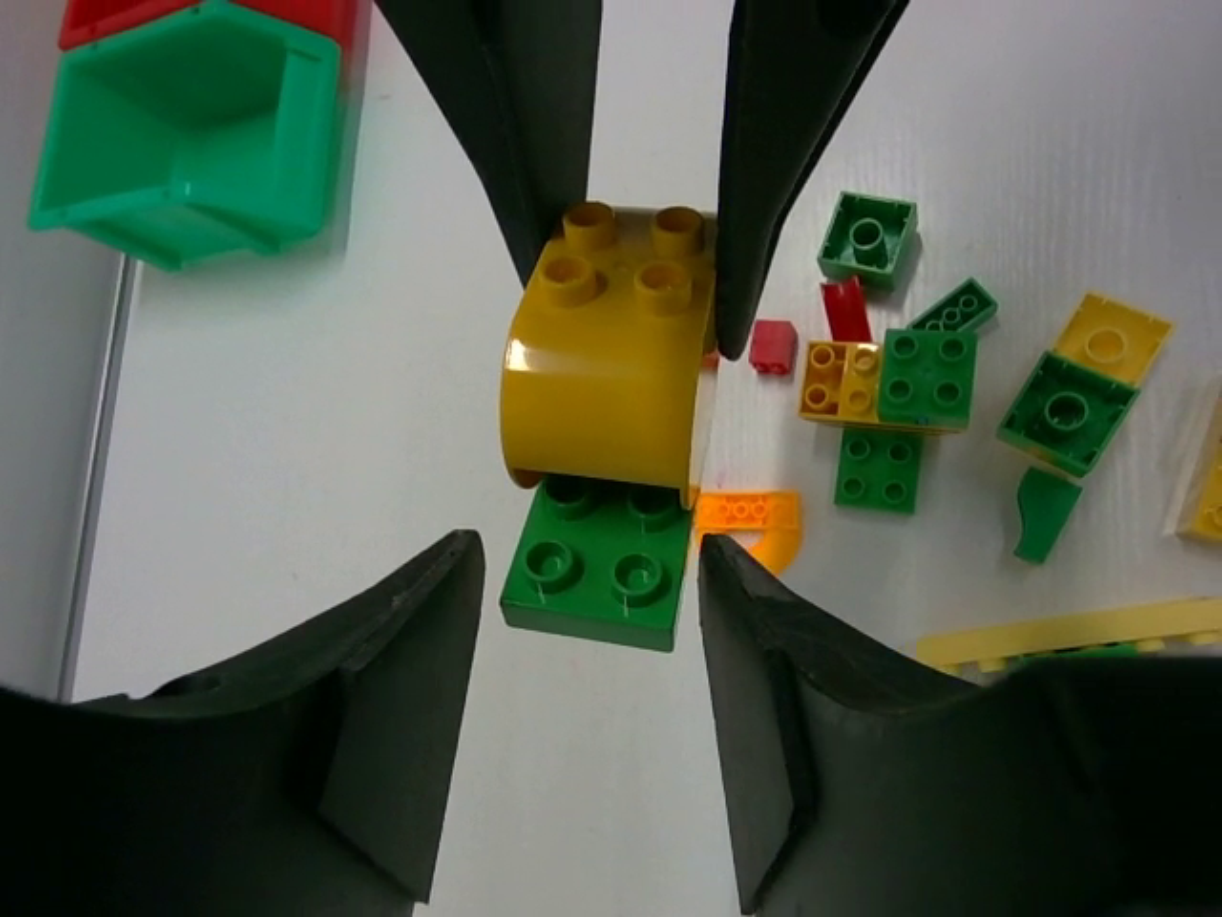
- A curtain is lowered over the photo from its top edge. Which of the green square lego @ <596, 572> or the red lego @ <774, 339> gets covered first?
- the red lego
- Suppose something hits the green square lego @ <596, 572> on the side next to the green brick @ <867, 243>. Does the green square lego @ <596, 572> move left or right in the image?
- left
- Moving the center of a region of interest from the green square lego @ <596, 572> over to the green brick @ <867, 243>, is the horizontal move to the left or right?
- right
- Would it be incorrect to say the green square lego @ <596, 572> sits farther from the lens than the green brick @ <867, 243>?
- yes
